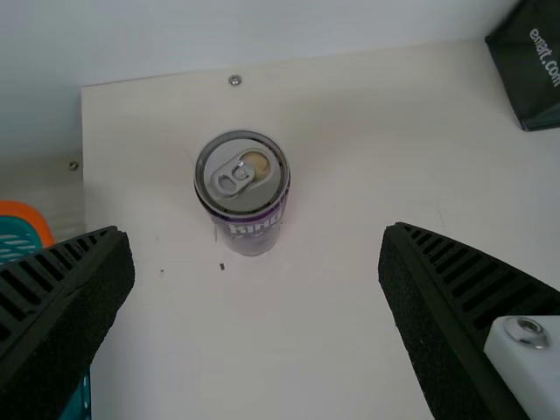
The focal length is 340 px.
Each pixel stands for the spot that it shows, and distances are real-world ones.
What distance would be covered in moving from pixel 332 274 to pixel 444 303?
0.839 ft

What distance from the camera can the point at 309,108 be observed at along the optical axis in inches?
14.95

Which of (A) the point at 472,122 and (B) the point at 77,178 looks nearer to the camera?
(A) the point at 472,122

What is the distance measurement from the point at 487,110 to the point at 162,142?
0.370m

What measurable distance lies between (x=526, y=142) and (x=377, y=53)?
198 mm

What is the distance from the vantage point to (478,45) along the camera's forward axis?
16.43 inches

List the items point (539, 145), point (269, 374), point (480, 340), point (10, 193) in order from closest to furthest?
point (480, 340) < point (269, 374) < point (539, 145) < point (10, 193)

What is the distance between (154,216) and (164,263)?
48 millimetres

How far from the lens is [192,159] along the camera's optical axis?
356 mm

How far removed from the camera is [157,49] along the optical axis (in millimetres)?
345

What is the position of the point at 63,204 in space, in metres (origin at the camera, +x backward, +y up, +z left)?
(-0.468, 0.000, 0.300)

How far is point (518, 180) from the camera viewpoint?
1.215 feet

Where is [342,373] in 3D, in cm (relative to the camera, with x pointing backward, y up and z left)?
(-30.8, -15.3, -5.7)

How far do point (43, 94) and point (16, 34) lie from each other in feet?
0.273

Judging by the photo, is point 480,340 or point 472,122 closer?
point 480,340

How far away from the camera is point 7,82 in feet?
1.151

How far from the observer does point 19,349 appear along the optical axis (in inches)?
2.63

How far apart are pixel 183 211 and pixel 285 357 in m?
0.170

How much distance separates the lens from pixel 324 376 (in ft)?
1.004

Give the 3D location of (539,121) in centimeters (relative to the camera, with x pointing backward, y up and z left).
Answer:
(-37.4, 9.2, -28.7)

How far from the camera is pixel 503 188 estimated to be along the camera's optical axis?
0.367 metres

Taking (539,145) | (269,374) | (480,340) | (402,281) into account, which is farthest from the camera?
(539,145)

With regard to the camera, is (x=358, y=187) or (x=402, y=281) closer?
(x=402, y=281)
